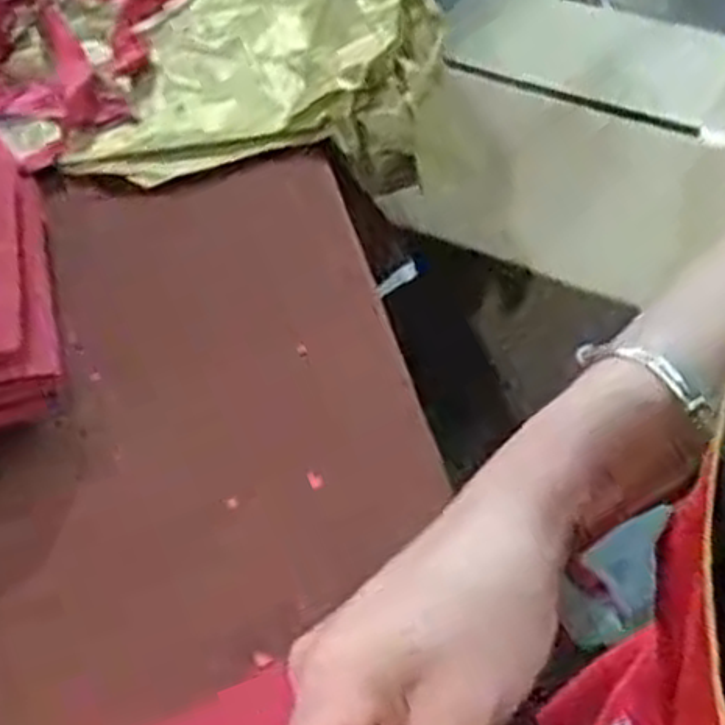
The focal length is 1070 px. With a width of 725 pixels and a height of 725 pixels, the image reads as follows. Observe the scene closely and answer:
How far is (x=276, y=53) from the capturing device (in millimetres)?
645

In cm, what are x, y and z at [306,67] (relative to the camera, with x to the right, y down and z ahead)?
(-3.3, -17.3, 62.2)

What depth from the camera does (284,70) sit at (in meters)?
0.635

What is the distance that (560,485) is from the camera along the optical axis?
0.318m

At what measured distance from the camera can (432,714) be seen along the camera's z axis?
28.5 cm

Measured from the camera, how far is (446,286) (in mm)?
906

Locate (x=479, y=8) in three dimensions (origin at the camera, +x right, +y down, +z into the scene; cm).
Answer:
(16.7, -50.9, 153.7)

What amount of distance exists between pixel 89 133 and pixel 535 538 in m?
0.391

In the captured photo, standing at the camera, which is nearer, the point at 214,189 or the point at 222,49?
the point at 214,189

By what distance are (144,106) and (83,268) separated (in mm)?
133

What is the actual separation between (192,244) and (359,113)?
0.125 m

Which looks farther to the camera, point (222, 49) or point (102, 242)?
point (222, 49)

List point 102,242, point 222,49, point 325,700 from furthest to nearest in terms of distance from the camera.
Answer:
point 222,49, point 102,242, point 325,700

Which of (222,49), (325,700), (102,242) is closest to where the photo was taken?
(325,700)

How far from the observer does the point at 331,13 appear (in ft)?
2.116

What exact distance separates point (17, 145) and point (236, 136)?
122 millimetres

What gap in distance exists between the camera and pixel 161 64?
62.7 cm

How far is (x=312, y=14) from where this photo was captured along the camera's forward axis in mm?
651

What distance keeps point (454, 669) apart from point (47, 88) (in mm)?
450

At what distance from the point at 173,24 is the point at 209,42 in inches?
1.03

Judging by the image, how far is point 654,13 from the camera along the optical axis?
1649 mm

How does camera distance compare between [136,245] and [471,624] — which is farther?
[136,245]

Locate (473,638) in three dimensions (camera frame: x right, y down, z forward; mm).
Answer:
(29, 73, 291)
